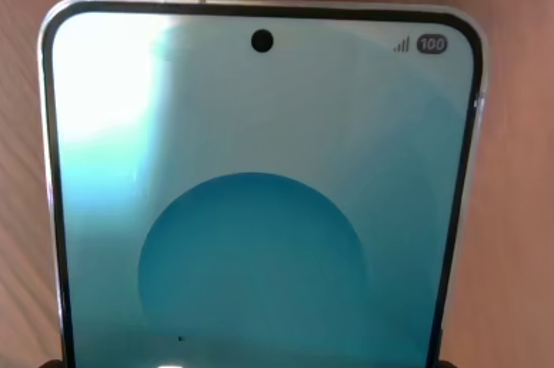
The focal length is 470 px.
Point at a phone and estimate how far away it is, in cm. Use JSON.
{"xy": [262, 121], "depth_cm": 7.4}
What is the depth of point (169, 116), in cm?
7.4
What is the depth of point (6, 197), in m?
0.192
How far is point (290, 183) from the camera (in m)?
0.077
